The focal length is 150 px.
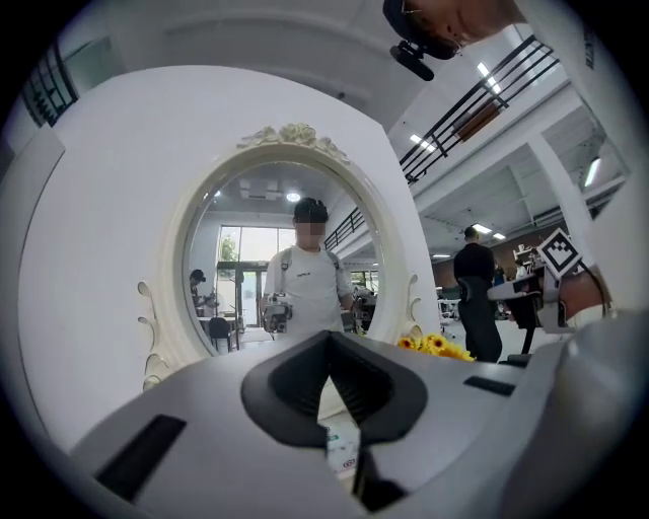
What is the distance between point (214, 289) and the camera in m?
0.264

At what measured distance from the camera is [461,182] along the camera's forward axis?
1660 mm

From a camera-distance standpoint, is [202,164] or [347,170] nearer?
[202,164]

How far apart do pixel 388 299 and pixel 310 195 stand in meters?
0.334

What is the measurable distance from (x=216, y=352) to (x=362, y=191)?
51.0 centimetres

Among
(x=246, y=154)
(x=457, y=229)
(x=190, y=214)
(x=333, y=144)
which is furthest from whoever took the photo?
(x=457, y=229)

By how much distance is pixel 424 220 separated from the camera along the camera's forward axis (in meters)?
3.076

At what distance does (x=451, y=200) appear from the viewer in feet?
7.046

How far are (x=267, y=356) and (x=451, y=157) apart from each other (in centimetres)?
298.1

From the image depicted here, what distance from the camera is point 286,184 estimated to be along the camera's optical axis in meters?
0.381

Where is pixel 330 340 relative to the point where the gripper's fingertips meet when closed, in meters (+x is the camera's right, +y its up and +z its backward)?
(-0.006, -0.003, 0.012)

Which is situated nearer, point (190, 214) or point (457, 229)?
point (190, 214)

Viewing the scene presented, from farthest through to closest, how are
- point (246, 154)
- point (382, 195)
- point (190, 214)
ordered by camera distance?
point (382, 195), point (246, 154), point (190, 214)

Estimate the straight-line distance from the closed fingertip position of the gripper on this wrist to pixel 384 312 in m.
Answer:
0.266

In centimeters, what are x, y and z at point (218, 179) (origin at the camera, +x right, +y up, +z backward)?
(-25.1, 18.4, -28.9)

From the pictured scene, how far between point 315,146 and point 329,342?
45.7 cm

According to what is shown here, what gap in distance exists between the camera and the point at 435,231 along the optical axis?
366.1 centimetres

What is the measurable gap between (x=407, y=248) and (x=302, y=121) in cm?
56.9

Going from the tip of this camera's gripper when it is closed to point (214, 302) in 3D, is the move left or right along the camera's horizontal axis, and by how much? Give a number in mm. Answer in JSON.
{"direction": "left", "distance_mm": 229}

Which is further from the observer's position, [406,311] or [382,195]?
[382,195]

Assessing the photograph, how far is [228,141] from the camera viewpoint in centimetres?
30.0

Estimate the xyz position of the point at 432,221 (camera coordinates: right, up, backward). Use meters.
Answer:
(2.525, 0.892, -3.180)

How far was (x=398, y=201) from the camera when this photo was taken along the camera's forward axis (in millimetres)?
495

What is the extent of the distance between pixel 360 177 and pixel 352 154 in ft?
0.521

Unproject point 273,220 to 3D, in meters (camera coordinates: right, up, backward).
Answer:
(-0.128, 0.092, -0.350)

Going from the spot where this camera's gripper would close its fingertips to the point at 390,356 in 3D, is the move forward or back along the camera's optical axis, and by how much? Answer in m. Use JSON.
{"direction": "back", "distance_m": 0.043}

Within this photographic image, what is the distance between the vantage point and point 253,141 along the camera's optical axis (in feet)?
1.001
